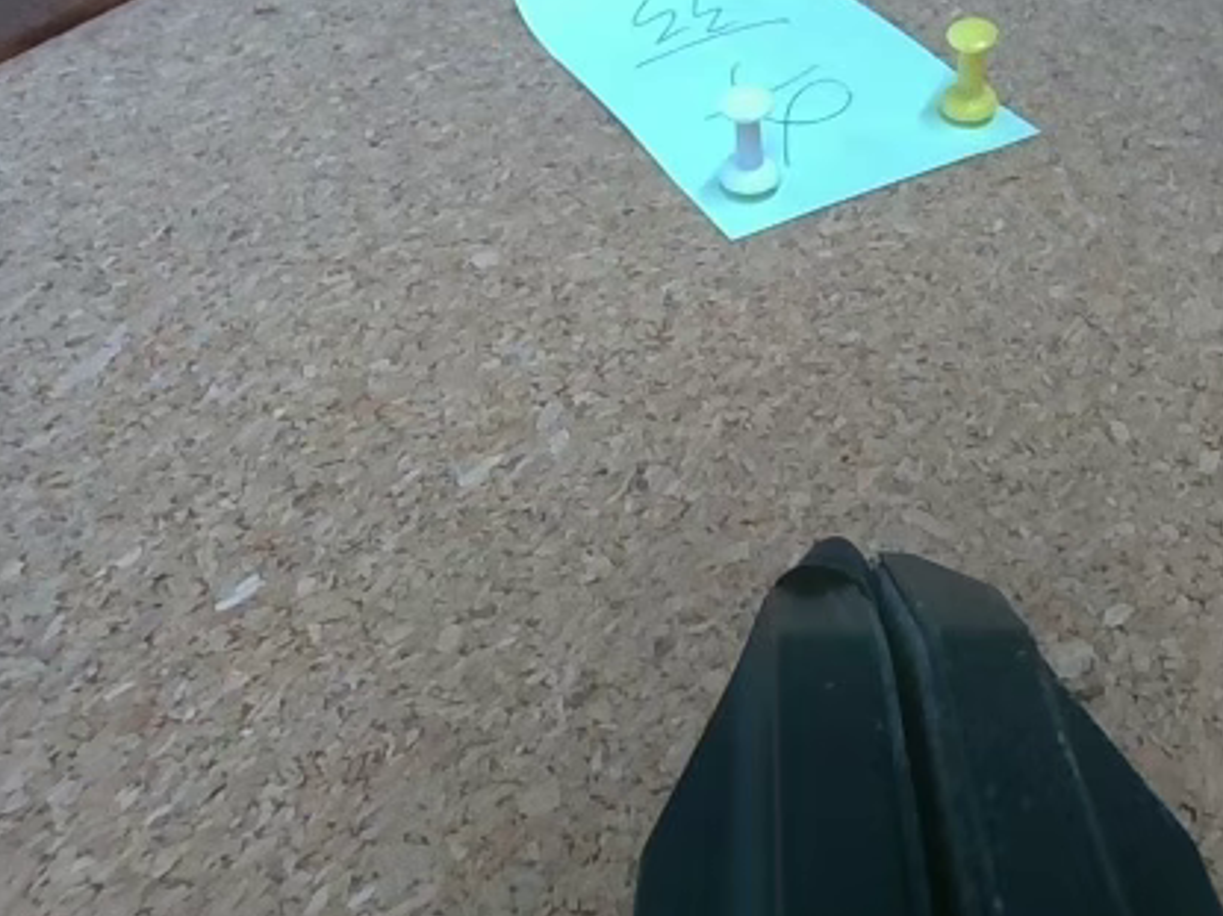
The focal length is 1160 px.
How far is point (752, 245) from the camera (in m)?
0.143
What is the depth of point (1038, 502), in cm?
11.6
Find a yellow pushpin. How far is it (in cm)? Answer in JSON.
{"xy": [968, 72], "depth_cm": 15.8}
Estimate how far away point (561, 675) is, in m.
0.102
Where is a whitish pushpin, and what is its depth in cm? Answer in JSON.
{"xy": [752, 142], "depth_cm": 15.5}
